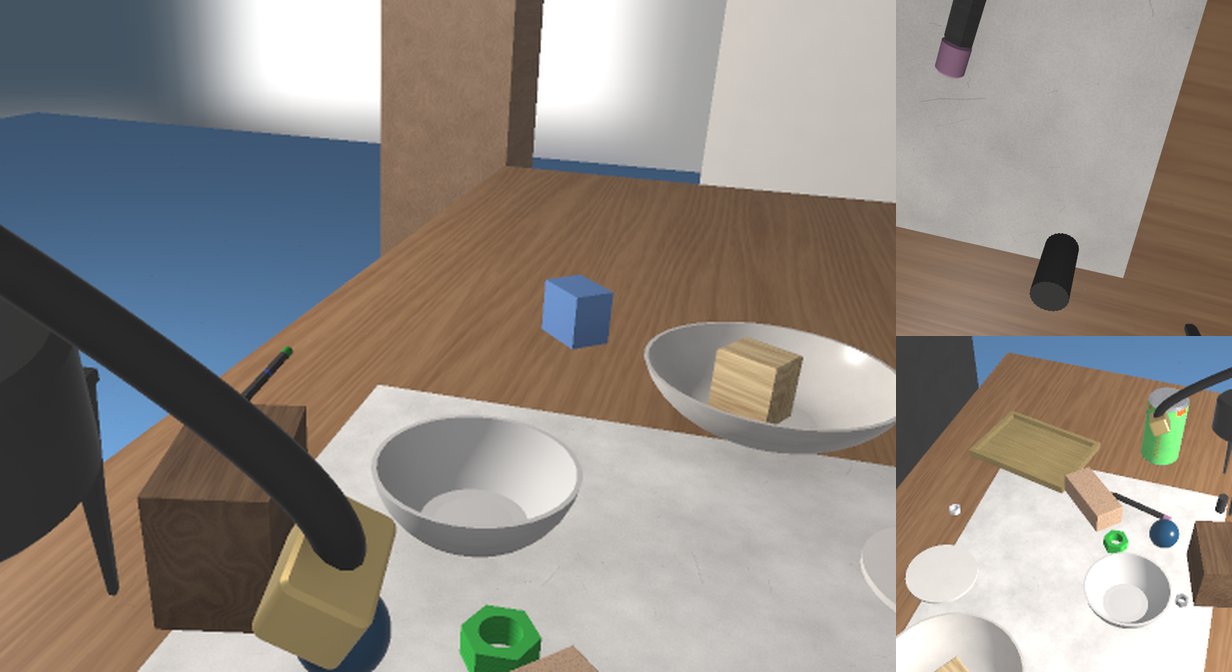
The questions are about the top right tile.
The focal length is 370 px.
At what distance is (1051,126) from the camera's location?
0.462 ft

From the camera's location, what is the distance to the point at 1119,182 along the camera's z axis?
5.80 inches

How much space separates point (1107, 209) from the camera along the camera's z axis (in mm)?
154

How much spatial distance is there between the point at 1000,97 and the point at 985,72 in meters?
0.011

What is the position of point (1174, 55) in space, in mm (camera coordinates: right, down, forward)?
(37, -37, 122)

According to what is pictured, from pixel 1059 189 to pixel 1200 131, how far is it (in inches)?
2.35

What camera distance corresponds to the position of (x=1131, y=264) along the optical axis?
0.167m

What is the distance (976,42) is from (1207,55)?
80mm

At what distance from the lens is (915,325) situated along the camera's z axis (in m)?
0.214

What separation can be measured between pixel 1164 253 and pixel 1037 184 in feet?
0.208

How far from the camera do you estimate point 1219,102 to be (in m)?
0.128

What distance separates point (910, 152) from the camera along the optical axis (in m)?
0.157

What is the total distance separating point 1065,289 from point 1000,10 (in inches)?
4.04

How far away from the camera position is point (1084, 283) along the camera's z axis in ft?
0.581

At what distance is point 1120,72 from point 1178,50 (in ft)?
0.066

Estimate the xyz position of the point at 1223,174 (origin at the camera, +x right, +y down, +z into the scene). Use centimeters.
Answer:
(6.1, 0.2, 14.0)

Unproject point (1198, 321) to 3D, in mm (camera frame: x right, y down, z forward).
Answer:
(64, 74, 177)

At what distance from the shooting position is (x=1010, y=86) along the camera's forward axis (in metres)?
0.136

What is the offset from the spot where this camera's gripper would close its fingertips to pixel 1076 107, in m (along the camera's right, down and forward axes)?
(0.016, -0.079, 0.004)
